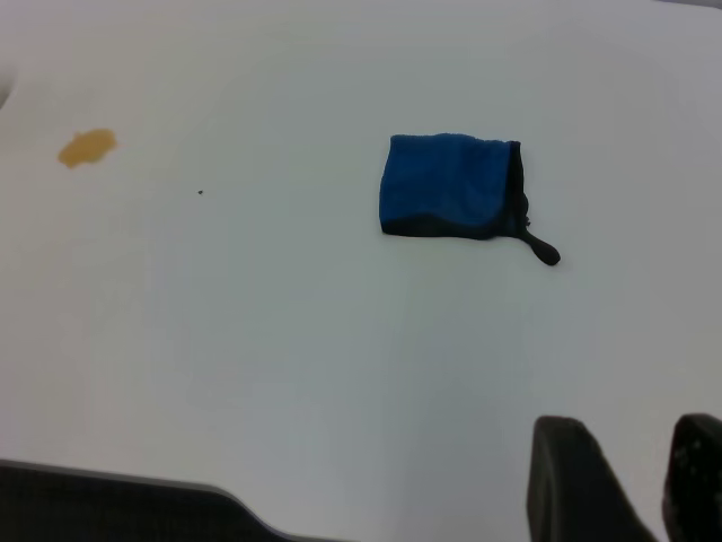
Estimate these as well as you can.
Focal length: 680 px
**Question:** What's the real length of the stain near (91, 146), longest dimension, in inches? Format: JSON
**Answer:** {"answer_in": 1.9}

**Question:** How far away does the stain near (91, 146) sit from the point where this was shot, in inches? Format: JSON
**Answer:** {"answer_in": 24.5}

